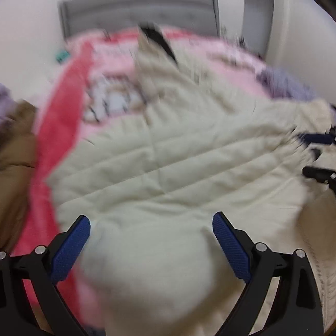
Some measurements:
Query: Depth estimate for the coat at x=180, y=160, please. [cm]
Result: 14.7 cm.
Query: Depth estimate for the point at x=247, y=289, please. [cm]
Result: 4.3 cm.
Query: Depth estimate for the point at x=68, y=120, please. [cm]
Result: 27.4 cm.
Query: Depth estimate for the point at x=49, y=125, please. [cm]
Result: 26.7 cm.
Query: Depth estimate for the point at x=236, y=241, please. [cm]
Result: 7.7 cm.
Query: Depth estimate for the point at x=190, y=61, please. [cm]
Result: 34.6 cm.
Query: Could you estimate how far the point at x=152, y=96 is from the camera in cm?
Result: 27.1 cm.
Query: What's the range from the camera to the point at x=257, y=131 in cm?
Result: 22.3 cm.
